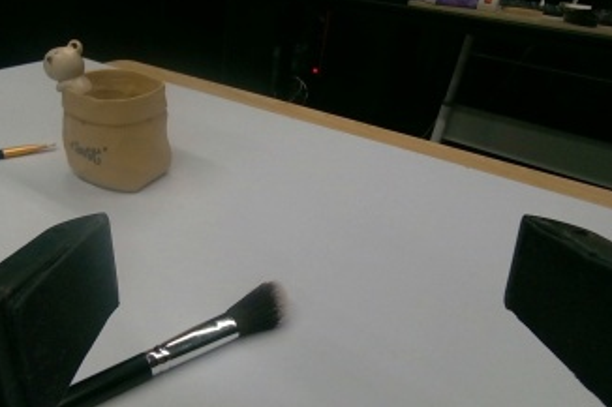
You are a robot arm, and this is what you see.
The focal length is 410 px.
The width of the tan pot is 75mm.
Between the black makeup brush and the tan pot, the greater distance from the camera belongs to the tan pot.
